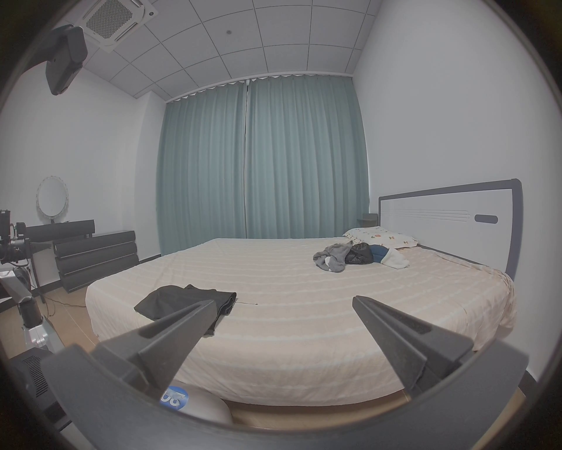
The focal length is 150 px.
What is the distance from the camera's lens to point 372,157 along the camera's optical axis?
1.696 metres

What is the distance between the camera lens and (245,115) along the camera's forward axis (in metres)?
1.902

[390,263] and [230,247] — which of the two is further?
[230,247]

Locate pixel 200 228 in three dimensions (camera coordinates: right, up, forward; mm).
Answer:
(-1203, -44, 2115)

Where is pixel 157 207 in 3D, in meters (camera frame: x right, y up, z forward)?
(-2.113, 0.299, 2.144)

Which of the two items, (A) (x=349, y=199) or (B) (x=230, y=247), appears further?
(A) (x=349, y=199)

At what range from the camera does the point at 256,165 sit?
1.961 meters

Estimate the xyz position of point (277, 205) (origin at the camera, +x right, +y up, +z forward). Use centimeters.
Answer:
(-3.6, 26.6, 199.5)

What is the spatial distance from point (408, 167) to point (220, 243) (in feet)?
6.501

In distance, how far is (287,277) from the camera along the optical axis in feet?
2.247

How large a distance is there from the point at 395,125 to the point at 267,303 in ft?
6.067

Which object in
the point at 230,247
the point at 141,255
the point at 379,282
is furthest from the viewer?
the point at 141,255

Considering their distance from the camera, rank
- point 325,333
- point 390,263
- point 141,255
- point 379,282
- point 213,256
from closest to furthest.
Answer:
point 325,333 < point 379,282 < point 390,263 < point 213,256 < point 141,255

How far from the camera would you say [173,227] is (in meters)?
2.155

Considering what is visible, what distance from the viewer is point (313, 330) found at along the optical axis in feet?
1.123

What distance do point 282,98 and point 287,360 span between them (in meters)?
2.683

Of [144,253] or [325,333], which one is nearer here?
[325,333]

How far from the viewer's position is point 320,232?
6.535 feet

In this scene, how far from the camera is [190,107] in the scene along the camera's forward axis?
195.5 cm

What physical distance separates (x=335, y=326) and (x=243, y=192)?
1.925 metres

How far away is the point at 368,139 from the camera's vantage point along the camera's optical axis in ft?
5.566

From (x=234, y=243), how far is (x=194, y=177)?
131.7cm

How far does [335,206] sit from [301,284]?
1565 millimetres
